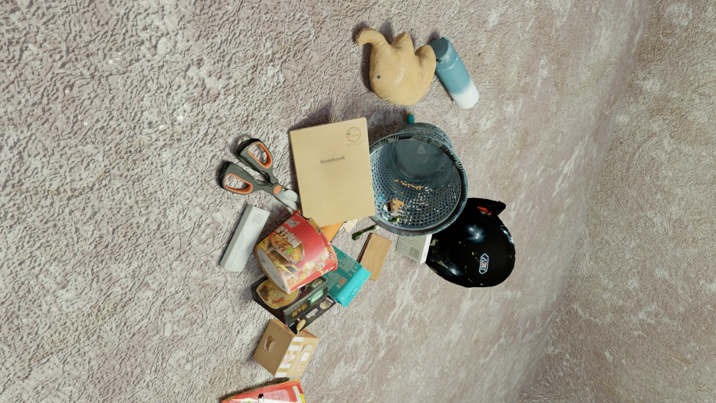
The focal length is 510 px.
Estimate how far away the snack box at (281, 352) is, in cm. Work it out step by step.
Edge pixels: (303, 329), (279, 377)
True span parallel to the image plane ≈ 11.4 cm
Span in pixels = sqrt((303 - 279)^2 + (377 - 329)^2) = 54 px
Distance = focal length * true span / span in pixels = 510 * 11.4 / 54 = 107.7 cm
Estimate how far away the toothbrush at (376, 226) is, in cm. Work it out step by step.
Edge pixels: (351, 237), (401, 217)
True span parallel to the image plane ≈ 13.1 cm
Span in pixels = sqrt((401 - 351)^2 + (237 - 217)^2) = 54 px
Distance = focal length * true span / span in pixels = 510 * 13.1 / 54 = 123.7 cm
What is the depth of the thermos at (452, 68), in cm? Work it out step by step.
Edge pixels: (434, 40), (471, 107)
True span parallel to the image plane ≈ 18.2 cm
Span in pixels = sqrt((471 - 434)^2 + (107 - 40)^2) = 77 px
Distance = focal length * true span / span in pixels = 510 * 18.2 / 77 = 120.5 cm
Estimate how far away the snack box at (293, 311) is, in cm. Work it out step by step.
Edge pixels: (255, 301), (335, 301)
True span parallel to the image plane ≈ 15.8 cm
Span in pixels = 335 - 255 = 80 px
Distance = focal length * true span / span in pixels = 510 * 15.8 / 80 = 100.7 cm
